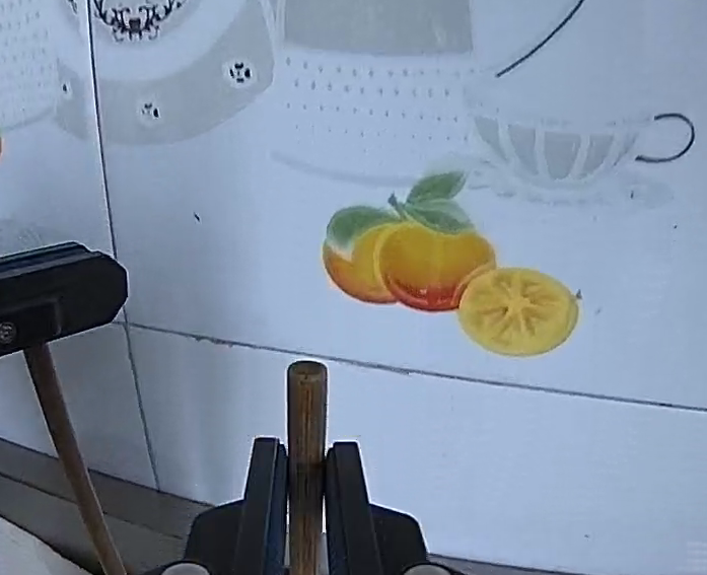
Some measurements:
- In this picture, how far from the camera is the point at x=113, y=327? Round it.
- 29 cm
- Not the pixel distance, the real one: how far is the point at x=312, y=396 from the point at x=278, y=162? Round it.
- 14 cm
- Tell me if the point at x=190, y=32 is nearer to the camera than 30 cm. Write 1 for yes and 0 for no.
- 1
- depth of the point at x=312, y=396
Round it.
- 11 cm
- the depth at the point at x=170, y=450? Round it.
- 31 cm
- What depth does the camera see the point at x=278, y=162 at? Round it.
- 23 cm
